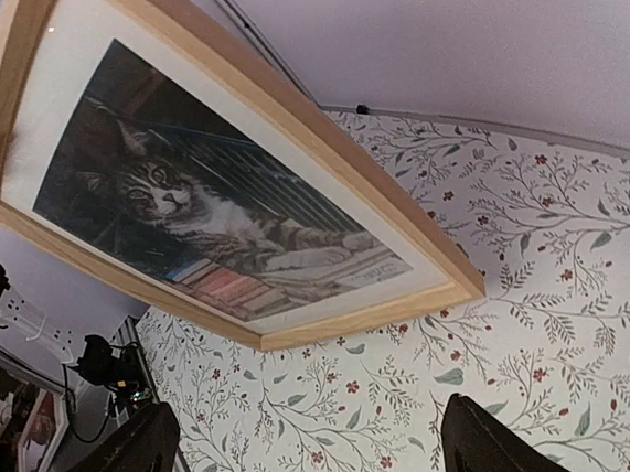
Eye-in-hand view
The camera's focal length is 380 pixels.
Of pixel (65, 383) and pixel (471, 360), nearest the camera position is pixel (471, 360).
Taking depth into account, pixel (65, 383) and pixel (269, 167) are 89.2 cm apart.
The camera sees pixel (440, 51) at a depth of 50.3 cm.
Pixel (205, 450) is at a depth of 48.7 cm.
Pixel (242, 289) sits 40.5 cm from the camera.
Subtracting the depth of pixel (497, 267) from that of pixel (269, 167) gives -16.0 cm.
